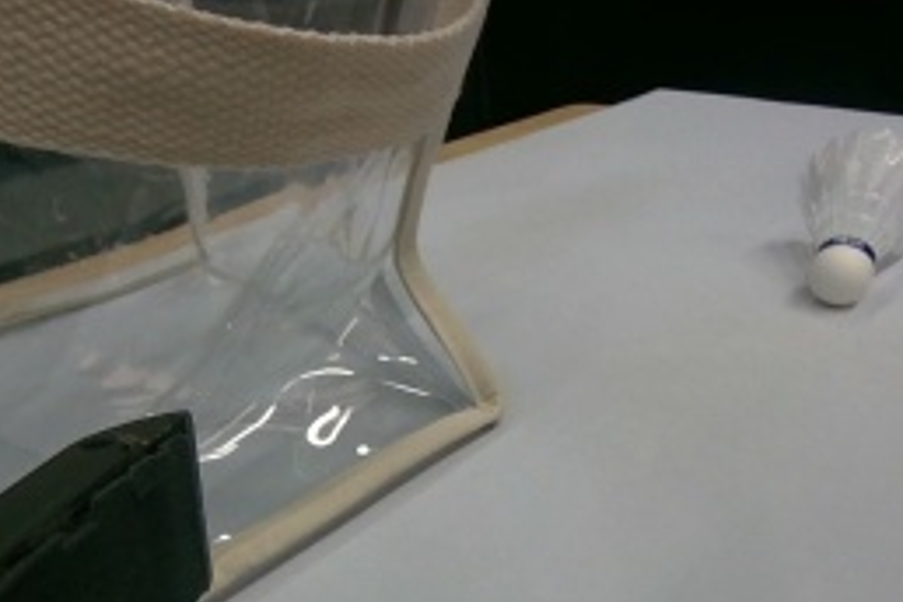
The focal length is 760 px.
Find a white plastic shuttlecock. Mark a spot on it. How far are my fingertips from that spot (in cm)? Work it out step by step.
Where the fingertips would meet: pixel (572, 467), depth ≈ 11.4 cm
White plastic shuttlecock: pixel (869, 183), depth ≈ 33.6 cm
Forward = object depth − fingertip depth = 33.6 − 11.4 = 22.2 cm
Right of the fingertips ≈ 15.1 cm
Down from the fingertips ≈ -11.1 cm
Distance = √(forward² + right² + down²) = √(22.2² + 15.1² + (-11.1)²) = 29.1 cm
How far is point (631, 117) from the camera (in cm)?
62.2
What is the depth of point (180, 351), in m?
0.33
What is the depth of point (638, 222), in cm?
43.0
